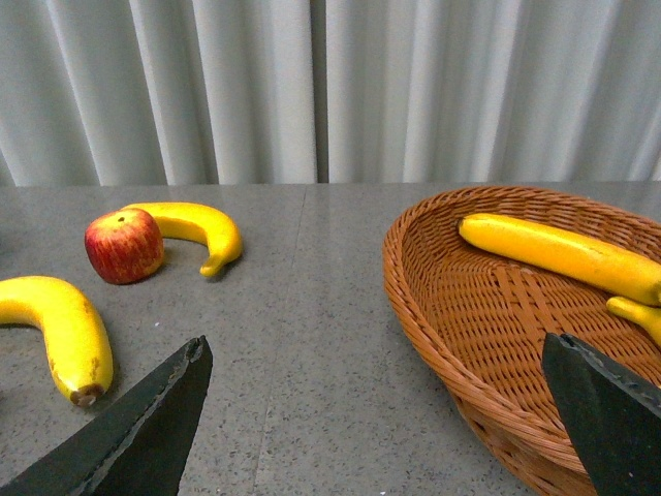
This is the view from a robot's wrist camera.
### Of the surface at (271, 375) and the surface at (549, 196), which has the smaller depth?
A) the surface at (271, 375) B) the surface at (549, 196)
A)

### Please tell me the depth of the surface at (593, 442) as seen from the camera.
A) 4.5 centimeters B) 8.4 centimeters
B)

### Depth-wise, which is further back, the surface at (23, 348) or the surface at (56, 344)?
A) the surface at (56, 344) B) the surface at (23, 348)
B)

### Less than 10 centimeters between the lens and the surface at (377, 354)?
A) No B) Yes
A)

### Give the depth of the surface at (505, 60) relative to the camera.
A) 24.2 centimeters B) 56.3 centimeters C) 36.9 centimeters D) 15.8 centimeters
B)

